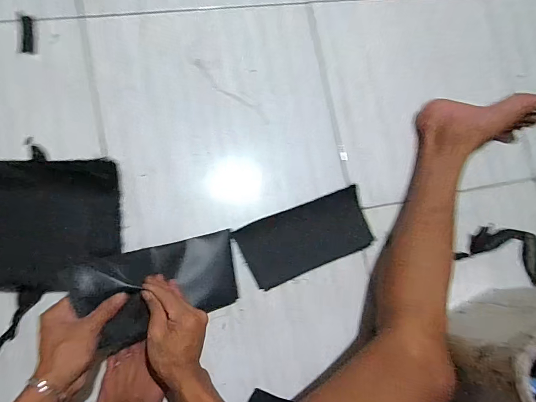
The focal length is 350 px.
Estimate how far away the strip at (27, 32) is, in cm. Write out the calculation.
Edges: (27, 15), (27, 54)
Physical size ≈ 6.4 cm
Apparent size = 54 - 15 = 39 px
Depth = focal length * physical size / apparent size = 350 * 6.4 / 39 = 57.4 cm
